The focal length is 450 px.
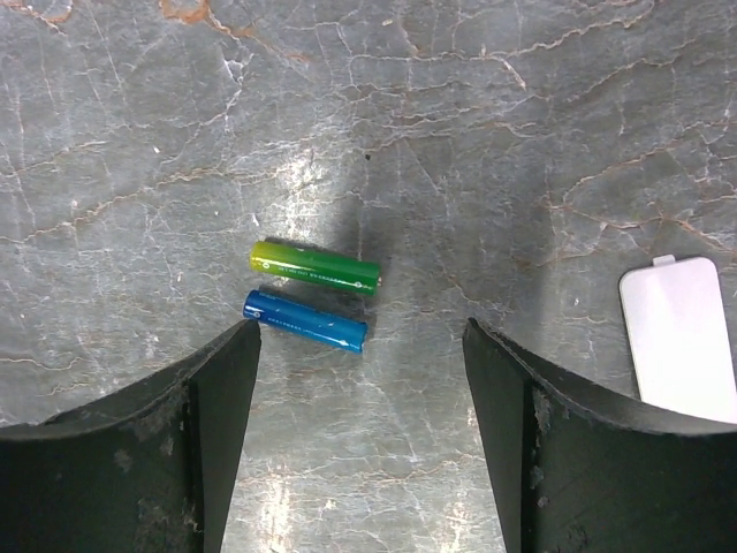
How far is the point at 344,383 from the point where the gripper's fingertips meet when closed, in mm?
26

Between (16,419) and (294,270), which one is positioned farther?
(16,419)

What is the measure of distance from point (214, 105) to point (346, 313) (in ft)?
0.269

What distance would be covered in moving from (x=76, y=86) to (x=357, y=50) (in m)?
0.098

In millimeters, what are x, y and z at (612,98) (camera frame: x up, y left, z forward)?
(52, -71, 129)

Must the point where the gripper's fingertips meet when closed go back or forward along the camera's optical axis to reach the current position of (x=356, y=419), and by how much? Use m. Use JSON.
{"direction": "forward", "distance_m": 0.019}

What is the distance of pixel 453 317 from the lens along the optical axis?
15.3 centimetres

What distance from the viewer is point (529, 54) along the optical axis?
0.426ft

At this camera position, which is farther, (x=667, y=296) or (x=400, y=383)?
(x=400, y=383)

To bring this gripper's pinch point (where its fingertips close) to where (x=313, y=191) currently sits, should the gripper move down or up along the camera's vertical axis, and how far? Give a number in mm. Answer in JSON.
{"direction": "up", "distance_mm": 46}

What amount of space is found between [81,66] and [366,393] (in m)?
0.150

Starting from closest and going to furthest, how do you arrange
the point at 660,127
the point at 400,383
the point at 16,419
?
the point at 660,127
the point at 400,383
the point at 16,419

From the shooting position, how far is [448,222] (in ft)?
0.476

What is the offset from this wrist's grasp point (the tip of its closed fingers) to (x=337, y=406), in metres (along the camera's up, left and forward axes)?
(-0.030, 0.008, 0.019)

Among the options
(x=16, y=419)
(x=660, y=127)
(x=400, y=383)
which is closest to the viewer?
(x=660, y=127)

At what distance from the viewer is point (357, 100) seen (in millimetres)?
140

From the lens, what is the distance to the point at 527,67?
131mm

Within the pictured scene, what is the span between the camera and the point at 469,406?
16.0 centimetres

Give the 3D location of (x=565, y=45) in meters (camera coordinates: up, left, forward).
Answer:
(0.066, -0.057, 0.128)

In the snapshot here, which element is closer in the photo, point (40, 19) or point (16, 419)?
point (40, 19)

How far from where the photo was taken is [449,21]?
0.429ft

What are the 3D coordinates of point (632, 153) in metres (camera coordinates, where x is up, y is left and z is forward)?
(0.037, -0.079, 0.132)

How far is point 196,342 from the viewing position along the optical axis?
0.558ft

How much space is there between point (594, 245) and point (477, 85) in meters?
0.061

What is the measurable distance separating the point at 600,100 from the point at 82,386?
21.5 centimetres

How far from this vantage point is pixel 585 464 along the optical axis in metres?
0.071

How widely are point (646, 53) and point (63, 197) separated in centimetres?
19.6
